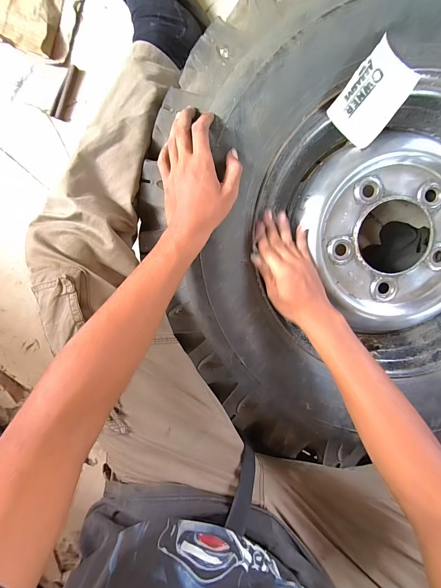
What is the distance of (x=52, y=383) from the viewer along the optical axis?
0.24 meters

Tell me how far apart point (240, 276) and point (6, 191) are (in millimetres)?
520

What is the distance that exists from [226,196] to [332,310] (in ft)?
0.69

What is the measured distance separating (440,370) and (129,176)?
0.55 metres

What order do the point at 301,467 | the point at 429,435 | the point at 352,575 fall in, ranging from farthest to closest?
the point at 301,467 → the point at 352,575 → the point at 429,435

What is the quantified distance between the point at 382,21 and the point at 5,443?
583 millimetres

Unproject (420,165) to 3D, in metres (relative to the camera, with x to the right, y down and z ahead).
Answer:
(0.300, -0.193, 0.428)

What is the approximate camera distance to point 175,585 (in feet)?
0.73

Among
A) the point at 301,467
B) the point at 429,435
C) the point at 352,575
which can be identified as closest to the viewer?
the point at 429,435

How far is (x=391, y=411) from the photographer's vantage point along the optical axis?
1.068 feet

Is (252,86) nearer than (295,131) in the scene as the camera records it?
Yes

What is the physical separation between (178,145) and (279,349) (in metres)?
0.32

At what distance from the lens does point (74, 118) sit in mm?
551

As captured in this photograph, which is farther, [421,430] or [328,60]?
[328,60]

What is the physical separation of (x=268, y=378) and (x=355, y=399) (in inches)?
4.81

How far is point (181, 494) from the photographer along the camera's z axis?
13.95 inches

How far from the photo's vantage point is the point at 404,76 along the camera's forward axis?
1.215 ft

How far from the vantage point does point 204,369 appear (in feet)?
1.46

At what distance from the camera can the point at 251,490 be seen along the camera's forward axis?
0.36m

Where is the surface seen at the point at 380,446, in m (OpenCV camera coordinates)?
(0.181, 0.173, 0.324)

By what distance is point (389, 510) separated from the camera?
37.1 cm

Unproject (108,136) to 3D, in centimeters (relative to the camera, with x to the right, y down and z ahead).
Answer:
(-15.2, -21.4, 38.8)
